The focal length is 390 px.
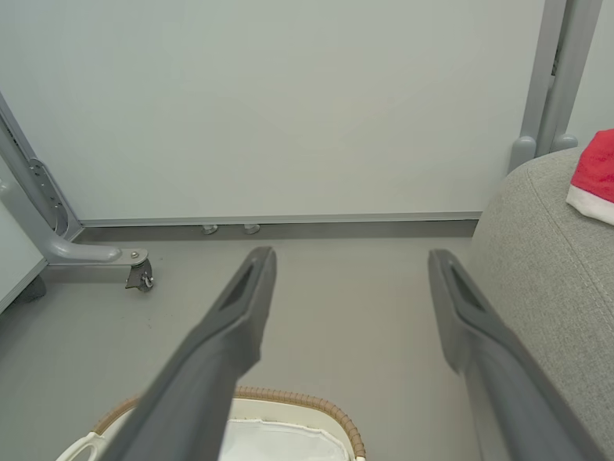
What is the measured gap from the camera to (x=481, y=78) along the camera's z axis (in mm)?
598

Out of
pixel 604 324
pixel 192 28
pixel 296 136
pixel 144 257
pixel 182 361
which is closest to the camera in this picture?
pixel 182 361

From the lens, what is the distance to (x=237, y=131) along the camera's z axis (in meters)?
0.722

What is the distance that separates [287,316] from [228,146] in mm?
339

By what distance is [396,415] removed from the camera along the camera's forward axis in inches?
20.83

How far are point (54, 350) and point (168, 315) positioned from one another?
0.208 meters

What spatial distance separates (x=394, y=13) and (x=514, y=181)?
33.3 centimetres

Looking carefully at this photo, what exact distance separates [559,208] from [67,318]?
0.862 meters

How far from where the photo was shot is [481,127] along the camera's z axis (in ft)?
2.112

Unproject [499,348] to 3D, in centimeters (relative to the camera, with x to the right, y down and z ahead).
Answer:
(3.8, 2.3, 7.2)

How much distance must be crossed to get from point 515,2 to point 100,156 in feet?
2.602

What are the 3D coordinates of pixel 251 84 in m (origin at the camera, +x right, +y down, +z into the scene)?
(-0.094, -0.251, 0.665)

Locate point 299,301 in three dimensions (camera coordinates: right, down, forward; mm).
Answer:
(-12, 134, 728)

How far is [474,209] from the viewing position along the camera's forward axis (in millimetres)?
744

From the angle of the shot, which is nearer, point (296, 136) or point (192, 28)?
point (192, 28)

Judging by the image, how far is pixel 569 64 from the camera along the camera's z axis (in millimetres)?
565

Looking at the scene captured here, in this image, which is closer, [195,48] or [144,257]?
[195,48]

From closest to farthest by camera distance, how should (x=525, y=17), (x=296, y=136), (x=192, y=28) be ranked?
(x=525, y=17) → (x=192, y=28) → (x=296, y=136)

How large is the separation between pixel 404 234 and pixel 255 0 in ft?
1.733

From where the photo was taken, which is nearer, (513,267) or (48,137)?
(513,267)

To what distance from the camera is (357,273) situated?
0.761 meters

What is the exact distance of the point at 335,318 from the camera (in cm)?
68.3

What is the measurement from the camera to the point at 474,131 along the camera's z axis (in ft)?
2.134
